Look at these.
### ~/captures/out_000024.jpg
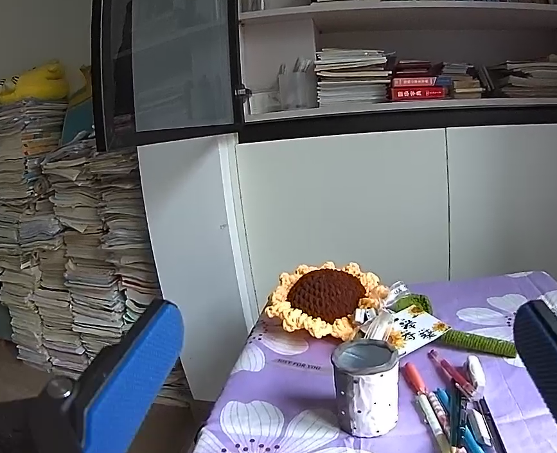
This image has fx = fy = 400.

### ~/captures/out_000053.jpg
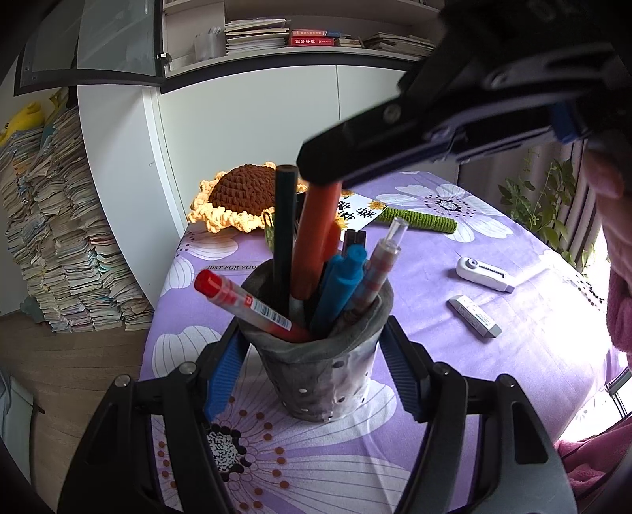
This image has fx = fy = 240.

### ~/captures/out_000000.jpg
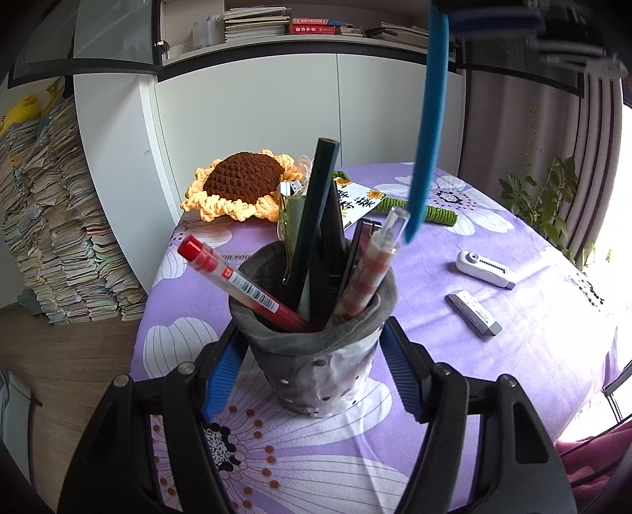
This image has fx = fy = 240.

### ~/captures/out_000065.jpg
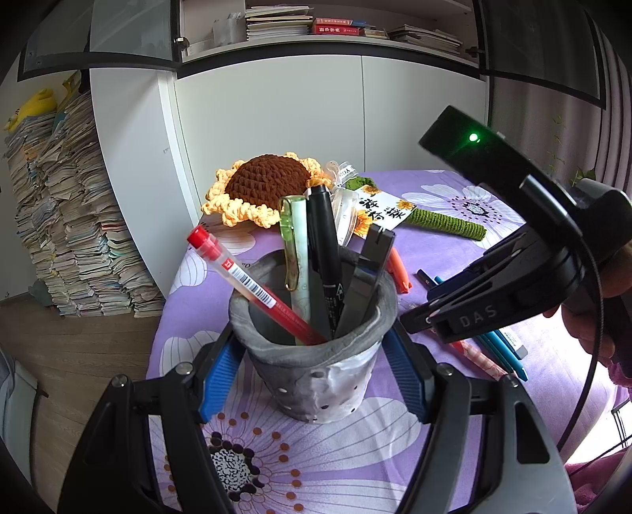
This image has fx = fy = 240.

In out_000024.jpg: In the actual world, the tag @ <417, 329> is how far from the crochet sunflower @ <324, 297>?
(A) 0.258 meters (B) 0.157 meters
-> B
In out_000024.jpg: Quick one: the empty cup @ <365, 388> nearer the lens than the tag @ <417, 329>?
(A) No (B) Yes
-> B
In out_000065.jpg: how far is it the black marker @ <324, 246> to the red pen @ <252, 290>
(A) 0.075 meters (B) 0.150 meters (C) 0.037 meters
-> C
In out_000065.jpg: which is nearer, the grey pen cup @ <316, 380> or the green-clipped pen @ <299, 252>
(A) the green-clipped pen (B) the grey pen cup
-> B
